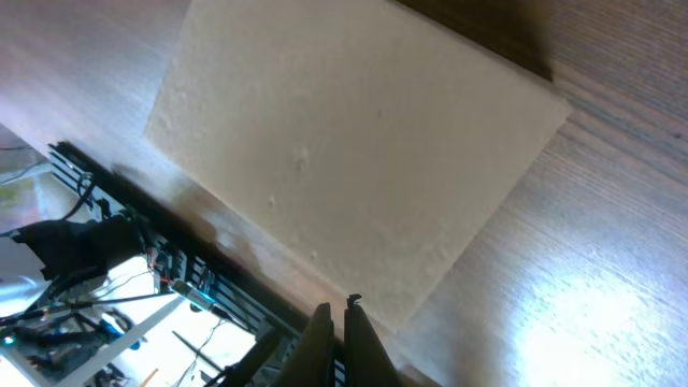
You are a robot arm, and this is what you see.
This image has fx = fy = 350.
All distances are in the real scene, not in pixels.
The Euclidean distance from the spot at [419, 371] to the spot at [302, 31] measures 35.3 centimetres.
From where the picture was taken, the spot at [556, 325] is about 28.5 centimetres away.
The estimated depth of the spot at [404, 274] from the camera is 17.6 centimetres.
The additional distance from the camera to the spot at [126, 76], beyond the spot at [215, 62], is 21.5 centimetres.
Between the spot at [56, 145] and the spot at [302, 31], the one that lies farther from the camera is the spot at [56, 145].
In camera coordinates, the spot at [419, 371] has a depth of 37.3 centimetres.
